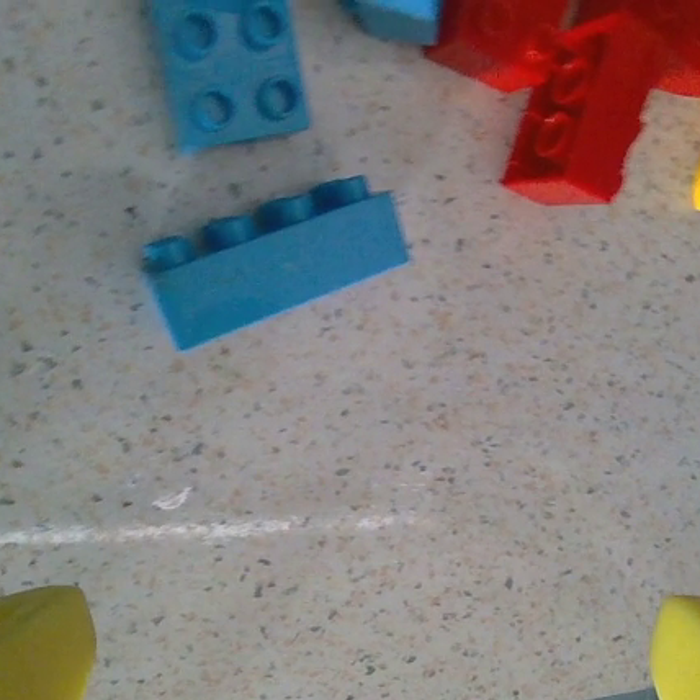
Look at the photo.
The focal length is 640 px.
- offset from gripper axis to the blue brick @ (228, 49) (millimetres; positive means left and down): [34, -77]
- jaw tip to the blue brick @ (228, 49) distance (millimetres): 130
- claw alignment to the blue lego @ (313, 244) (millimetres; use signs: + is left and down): [14, -35]
